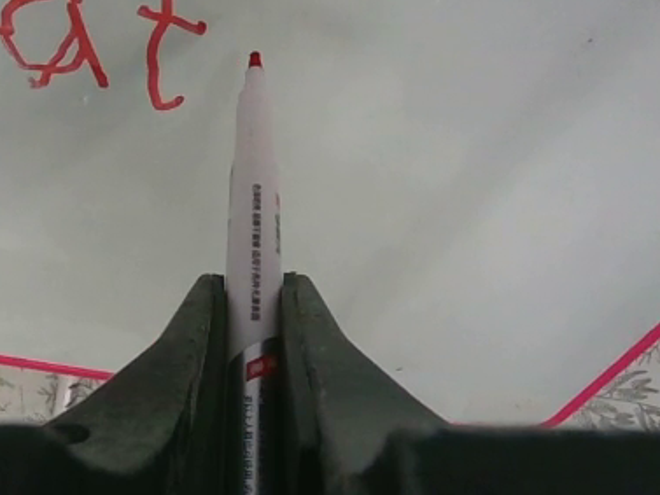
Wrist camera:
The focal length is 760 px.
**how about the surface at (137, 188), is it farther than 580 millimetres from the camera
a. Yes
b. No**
b.

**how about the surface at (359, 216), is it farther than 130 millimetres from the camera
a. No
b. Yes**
b.

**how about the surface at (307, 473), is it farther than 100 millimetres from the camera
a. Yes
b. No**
b.

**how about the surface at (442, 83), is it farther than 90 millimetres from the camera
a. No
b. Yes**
b.

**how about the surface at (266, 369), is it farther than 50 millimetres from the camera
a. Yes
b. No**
a.

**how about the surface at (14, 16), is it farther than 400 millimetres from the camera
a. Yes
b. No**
b.

